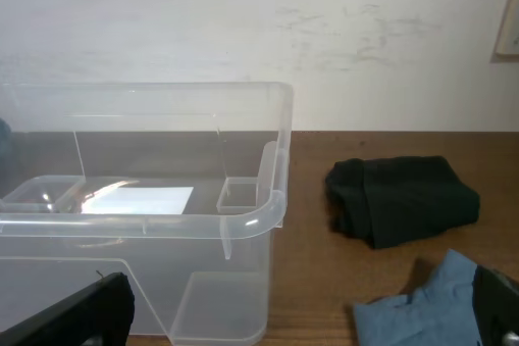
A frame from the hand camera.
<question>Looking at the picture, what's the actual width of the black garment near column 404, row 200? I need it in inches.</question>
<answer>6.6 in.</answer>
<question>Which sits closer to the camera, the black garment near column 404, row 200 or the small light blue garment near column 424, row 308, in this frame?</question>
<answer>The small light blue garment.</answer>
